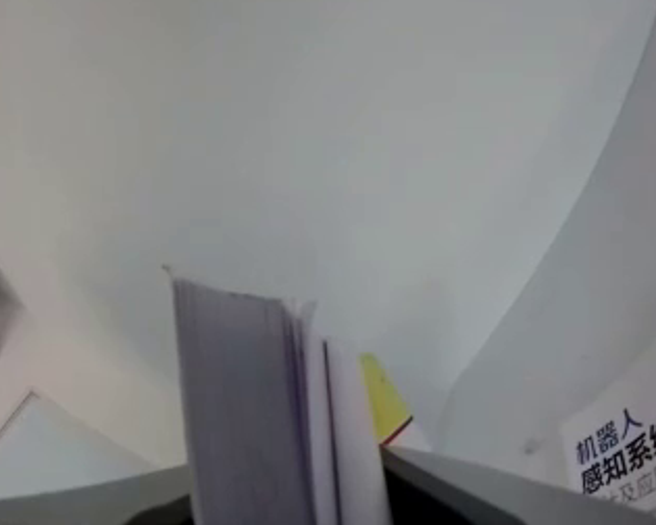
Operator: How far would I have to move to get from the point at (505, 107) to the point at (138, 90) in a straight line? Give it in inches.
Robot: Looks like 18.4 in.
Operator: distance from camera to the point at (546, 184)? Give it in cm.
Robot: Around 31.8 cm.
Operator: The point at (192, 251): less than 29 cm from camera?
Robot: no
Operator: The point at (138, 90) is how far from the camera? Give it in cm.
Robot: Its depth is about 38.6 cm.
